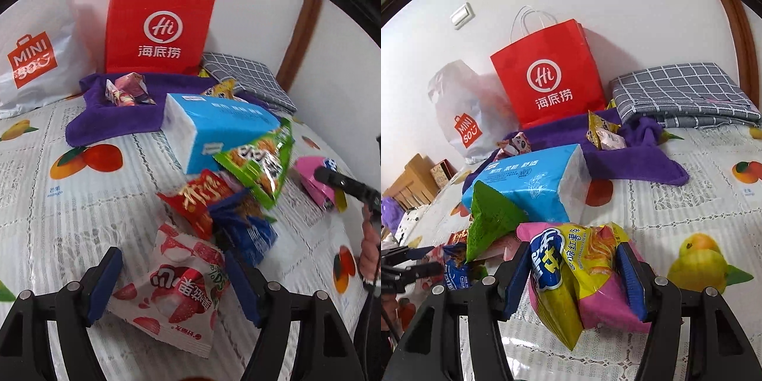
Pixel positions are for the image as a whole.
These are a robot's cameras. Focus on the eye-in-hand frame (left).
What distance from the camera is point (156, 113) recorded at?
21.1 centimetres

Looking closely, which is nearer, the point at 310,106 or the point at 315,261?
the point at 315,261

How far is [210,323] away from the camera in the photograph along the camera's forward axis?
0.084m

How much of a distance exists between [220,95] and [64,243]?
0.355 meters

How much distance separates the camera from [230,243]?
13.9 centimetres

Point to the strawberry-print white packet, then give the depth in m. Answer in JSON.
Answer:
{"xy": [176, 289], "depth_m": 0.090}

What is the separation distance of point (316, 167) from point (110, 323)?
255mm

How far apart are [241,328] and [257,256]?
0.186ft

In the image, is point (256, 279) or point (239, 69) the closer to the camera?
point (256, 279)

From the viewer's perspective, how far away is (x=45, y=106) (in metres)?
0.241

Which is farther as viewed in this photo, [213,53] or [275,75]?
[275,75]

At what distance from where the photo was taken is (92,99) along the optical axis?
0.205m

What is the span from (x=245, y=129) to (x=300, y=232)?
0.417 feet

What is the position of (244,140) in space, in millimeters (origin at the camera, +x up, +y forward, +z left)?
(54, 181, -58)

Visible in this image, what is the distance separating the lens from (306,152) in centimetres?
33.3

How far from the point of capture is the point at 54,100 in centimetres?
25.5

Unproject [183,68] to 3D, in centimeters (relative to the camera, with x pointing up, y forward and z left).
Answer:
(29.8, 36.8, 0.9)

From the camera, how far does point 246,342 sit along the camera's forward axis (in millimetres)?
92
